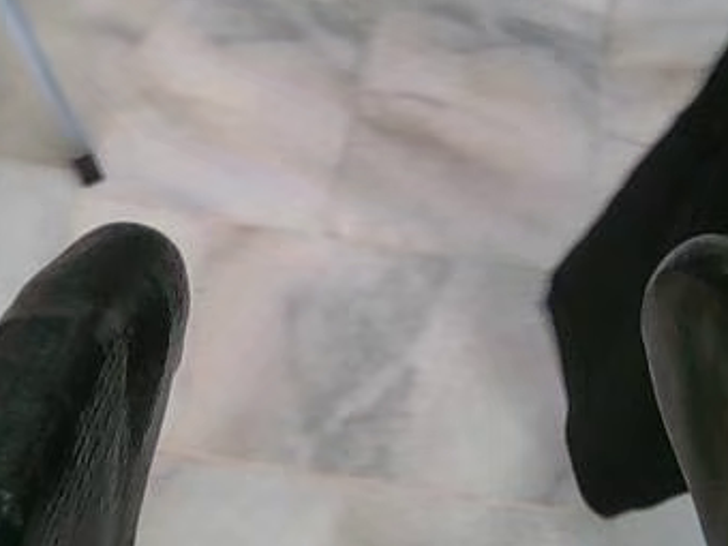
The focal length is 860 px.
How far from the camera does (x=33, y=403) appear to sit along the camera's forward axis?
63 mm

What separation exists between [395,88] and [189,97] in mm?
225

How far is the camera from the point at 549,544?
2.514 ft

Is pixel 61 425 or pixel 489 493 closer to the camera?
pixel 61 425

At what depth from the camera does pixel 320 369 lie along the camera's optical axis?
818 millimetres

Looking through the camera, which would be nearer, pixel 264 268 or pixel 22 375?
pixel 22 375

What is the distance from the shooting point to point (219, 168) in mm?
891

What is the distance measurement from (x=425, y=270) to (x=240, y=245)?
0.608ft

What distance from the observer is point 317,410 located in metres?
0.81

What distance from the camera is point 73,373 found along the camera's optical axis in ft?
0.22

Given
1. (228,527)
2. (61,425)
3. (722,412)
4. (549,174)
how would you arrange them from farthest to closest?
(549,174) → (228,527) → (722,412) → (61,425)

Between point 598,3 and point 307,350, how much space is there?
555mm

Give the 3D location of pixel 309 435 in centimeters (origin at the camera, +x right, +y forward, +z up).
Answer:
(-5.0, 79.7, -14.9)

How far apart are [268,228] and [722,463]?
79.7cm

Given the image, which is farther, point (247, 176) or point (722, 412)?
point (247, 176)

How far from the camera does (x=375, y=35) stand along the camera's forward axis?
38.52 inches

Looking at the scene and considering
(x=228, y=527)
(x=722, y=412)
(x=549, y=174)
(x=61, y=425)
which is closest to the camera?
(x=61, y=425)

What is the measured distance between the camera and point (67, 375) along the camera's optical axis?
0.07 meters

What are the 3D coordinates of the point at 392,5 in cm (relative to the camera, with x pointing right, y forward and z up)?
(3.4, 100.2, 31.4)

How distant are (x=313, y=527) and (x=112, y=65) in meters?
0.54

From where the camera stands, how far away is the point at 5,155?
2.871 feet

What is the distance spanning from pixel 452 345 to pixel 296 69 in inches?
14.02

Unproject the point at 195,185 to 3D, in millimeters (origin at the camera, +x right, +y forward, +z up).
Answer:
(-172, 880, 90)
